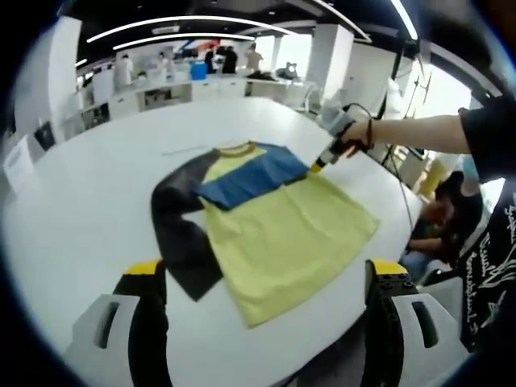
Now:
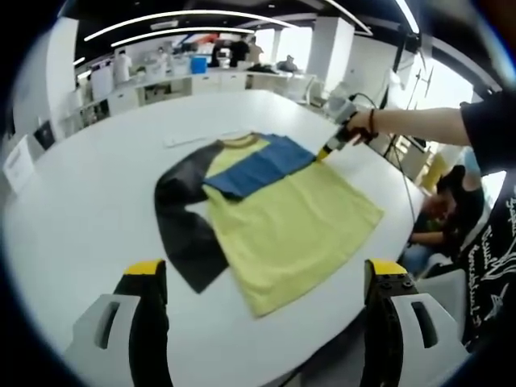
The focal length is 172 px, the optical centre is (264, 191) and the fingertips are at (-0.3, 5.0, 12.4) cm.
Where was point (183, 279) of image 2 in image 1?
[181, 287]
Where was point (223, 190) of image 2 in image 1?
[213, 200]
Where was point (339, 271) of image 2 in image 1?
[334, 281]
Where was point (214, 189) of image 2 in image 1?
[207, 199]
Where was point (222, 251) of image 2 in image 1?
[217, 261]
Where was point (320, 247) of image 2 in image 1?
[315, 258]
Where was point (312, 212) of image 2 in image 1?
[307, 222]
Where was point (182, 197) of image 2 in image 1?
[178, 205]
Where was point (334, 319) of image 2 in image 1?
[329, 328]
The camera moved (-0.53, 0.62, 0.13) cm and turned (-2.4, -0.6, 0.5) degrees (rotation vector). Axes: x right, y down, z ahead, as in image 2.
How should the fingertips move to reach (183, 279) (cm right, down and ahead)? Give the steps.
Same point in image 1: (181, 287)
Lens distortion: too large to triangulate
Estimated depth ≈ 20.1 cm
Right of the camera ≈ -11.6 cm
Down from the camera ≈ 12.6 cm
From the fingertips = (right, down, depth) - fingertips = (-11.6, 12.6, 20.1) - (-0.3, 5.0, 12.4) = (-11.3, 7.6, 7.7) cm
If I closed now, would that point be between the fingertips? no
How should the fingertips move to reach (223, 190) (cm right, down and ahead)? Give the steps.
Same point in image 1: (213, 200)
Lens distortion: small
Without the rotation = (213, 200) rotated by (2.4, 0.6, -0.5) degrees = (215, 193)
Disparity in x = 215 - 223 = -8 px, too small to triangulate
Estimated depth ≈ 32.7 cm
Right of the camera = (x - centre x) * depth / focal length = (223 - 264) * 32.7 / 172 = -7.8 cm
Down from the camera = (y - centre y) * depth / focal length = (190 - 191) * 32.7 / 172 = -0.2 cm
From the fingertips = (right, down, depth) - fingertips = (-7.8, -0.2, 32.7) - (-0.3, 5.0, 12.4) = (-7.5, -5.2, 20.3) cm
If I closed now, would that point be between the fingertips? no
